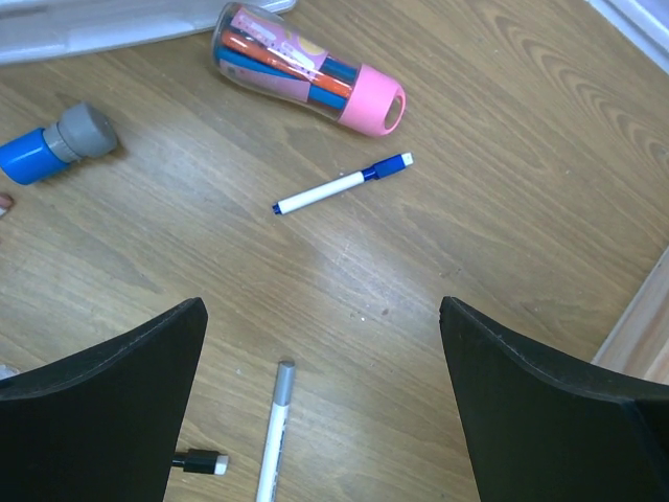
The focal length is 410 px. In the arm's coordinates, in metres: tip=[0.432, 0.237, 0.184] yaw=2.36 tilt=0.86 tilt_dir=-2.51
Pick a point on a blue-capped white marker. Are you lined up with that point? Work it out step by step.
Blue-capped white marker: pixel (393, 164)
Going straight down, the gripper lands at: (291, 274)
Error right in the picture ≈ 0.077 m
Error up in the picture ≈ 0.082 m
Picture right, in the arm's axes = (cos(yaw), sin(yaw)) = (cos(2.36), sin(2.36)) = (-0.710, 0.704)
Picture up, in the arm's axes = (-sin(yaw), cos(yaw)) = (-0.704, -0.710)
Move = error right × picture right + error up × picture up = 0.077 × (-0.710, 0.704) + 0.082 × (-0.704, -0.710) = (-0.112, -0.004) m
Target = tip + move = (0.432, 0.237) + (-0.112, -0.004) = (0.320, 0.233) m
Length of the move = √((-0.112)² + (-0.004)²) = 0.112 m
Lined up (within 0.02 m)? 0.112 ≥ 0.02, so no
